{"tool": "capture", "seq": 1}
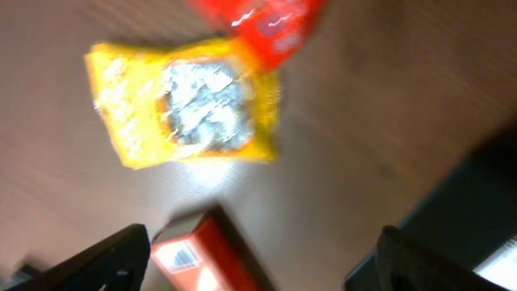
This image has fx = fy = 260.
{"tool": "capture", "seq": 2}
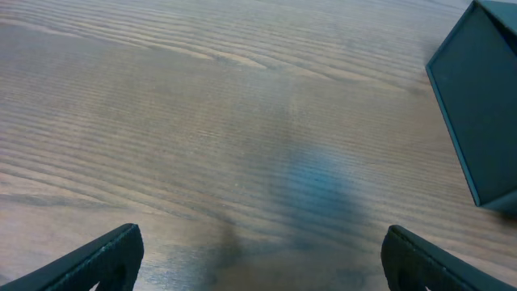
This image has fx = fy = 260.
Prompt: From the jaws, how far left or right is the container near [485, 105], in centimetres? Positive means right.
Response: 19.4

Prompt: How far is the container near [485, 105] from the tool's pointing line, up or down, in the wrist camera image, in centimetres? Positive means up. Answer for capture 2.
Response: 0.5

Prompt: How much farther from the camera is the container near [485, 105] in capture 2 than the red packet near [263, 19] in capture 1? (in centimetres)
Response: 4.0

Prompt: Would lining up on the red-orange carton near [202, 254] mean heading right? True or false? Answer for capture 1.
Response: false

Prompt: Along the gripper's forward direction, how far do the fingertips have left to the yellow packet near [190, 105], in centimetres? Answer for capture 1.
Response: 13.8

